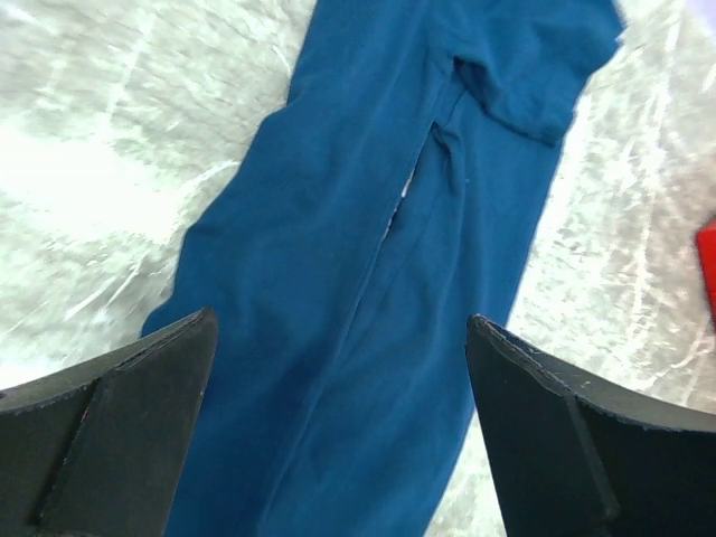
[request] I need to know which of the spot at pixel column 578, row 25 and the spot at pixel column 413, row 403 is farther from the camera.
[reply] the spot at pixel column 578, row 25
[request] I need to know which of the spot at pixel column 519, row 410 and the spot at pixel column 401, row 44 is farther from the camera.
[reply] the spot at pixel column 401, row 44
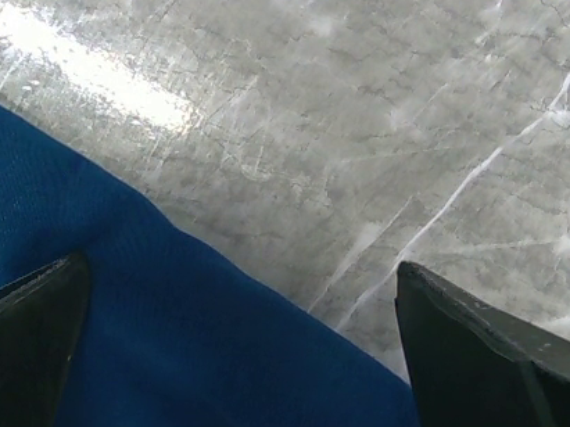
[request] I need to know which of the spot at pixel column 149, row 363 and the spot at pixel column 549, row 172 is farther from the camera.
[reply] the spot at pixel column 549, row 172
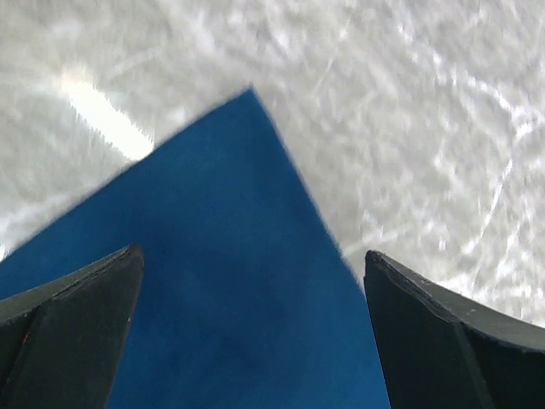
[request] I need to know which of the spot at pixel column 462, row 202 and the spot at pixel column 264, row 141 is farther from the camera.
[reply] the spot at pixel column 462, row 202
